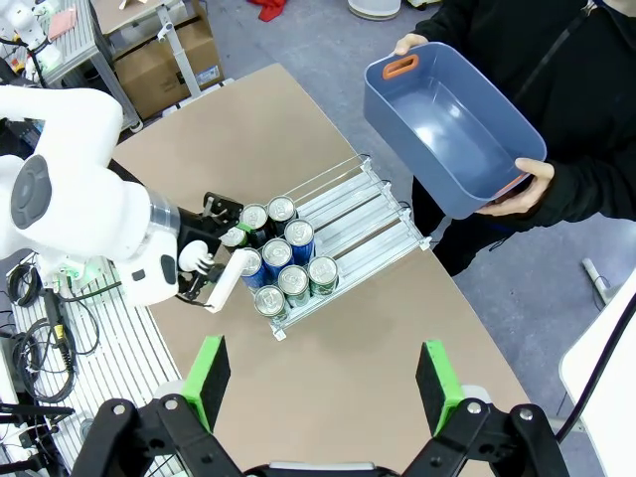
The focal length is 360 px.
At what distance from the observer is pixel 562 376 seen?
652mm

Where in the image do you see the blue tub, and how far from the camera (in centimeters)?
(452,123), 58.5 centimeters

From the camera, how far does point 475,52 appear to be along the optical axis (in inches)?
22.40

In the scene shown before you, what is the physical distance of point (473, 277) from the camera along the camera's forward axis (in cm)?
165.3

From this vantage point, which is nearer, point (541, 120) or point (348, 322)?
point (541, 120)

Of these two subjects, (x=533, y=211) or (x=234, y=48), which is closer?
(x=533, y=211)

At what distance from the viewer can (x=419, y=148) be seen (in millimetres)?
490

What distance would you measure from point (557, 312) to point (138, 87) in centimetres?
262.2

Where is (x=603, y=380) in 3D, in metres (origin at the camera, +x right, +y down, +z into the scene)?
(0.718, 0.329, 0.638)

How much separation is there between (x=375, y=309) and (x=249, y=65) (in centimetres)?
196.3

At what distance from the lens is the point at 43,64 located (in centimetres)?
114.1

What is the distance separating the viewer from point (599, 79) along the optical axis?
37.8 cm

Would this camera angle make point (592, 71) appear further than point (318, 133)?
No

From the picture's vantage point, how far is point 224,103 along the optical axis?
2.943 feet

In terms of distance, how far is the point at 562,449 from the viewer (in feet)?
4.345

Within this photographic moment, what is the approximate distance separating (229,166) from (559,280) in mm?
1775

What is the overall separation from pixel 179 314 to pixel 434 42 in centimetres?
73.4

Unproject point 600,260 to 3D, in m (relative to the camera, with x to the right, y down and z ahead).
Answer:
(1.703, 0.073, 1.655)
